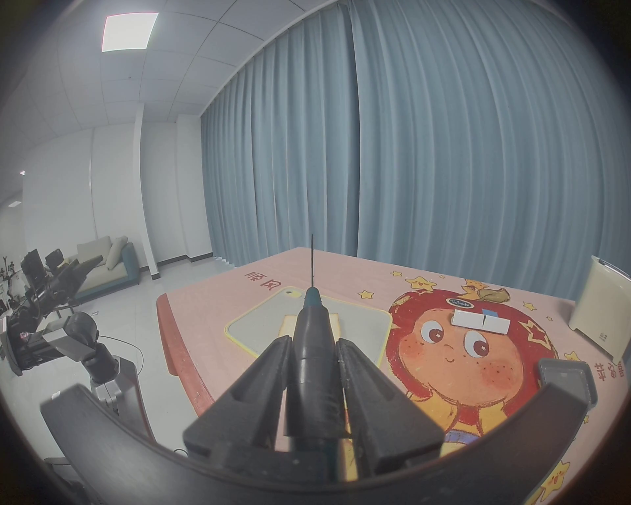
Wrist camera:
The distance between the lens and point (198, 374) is 0.6 ft.
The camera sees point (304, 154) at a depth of 4.0 ft.
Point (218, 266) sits 8.8 ft from the camera.
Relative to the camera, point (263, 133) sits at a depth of 4.8 ft.
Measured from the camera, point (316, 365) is 0.2 ft away.
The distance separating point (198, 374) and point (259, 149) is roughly 6.2 ft.
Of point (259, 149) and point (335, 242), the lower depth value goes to point (335, 242).
